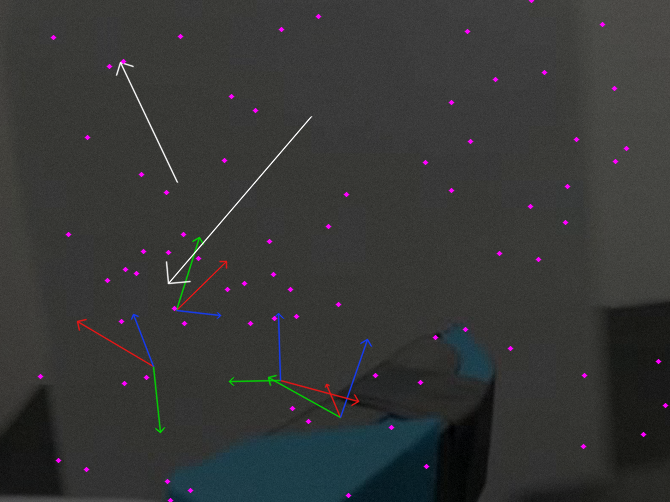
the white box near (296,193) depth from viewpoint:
0.345 m.
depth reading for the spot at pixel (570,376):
0.405 m.
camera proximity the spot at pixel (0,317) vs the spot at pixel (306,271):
The spot at pixel (306,271).
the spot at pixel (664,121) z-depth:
1.294 m.
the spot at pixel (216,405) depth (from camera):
0.339 m.
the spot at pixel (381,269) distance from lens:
0.362 m.
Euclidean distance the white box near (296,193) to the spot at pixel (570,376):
0.182 m.
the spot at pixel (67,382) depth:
0.320 m.
